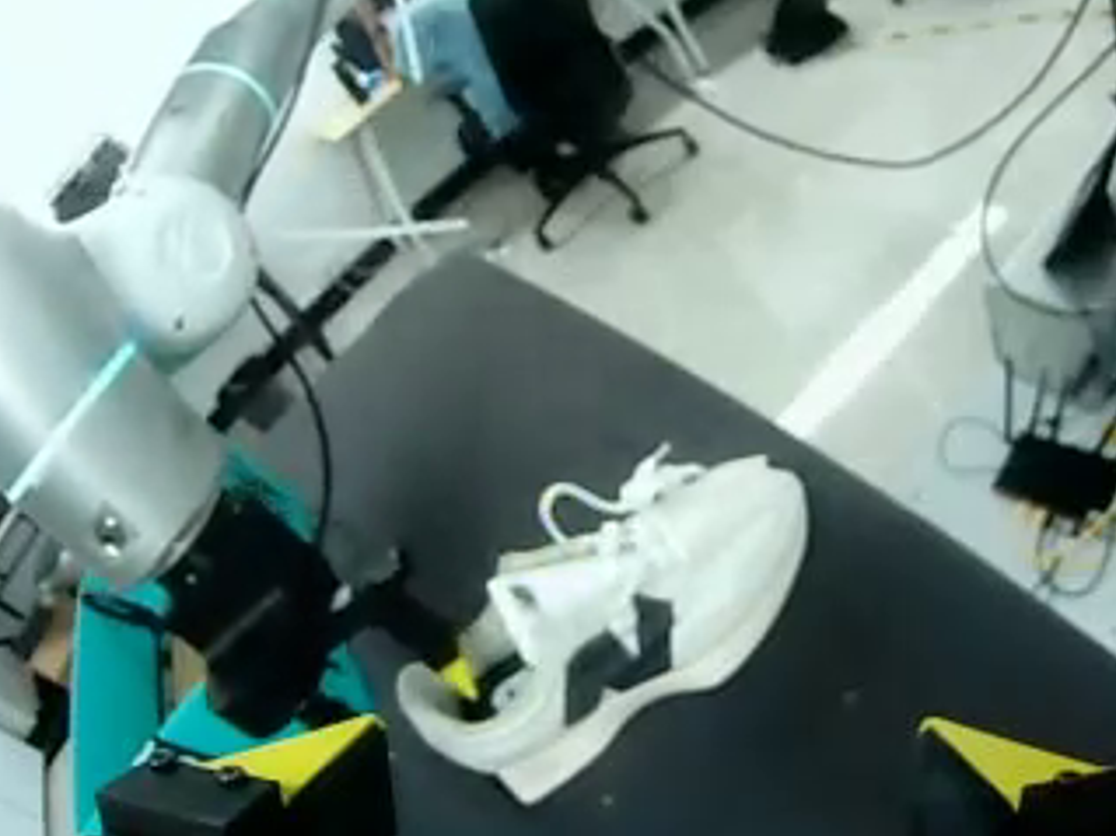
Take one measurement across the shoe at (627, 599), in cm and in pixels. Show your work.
Actual size ≈ 25.6 cm
Edge pixels: (491, 772), (738, 459)
Apparent size = √((738 - 491)² + (772 - 459)²) = 399 px
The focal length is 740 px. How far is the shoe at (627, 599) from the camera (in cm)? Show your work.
Depth = focal length × actual size / apparent size = 740 × 25.6 / 399 = 47.5 cm
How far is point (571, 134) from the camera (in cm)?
222.1
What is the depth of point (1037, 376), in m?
1.128
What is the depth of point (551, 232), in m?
2.628
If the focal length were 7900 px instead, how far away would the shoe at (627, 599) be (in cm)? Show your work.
Depth = focal length × actual size / apparent size = 7900 × 25.6 / 399 = 506.9 cm
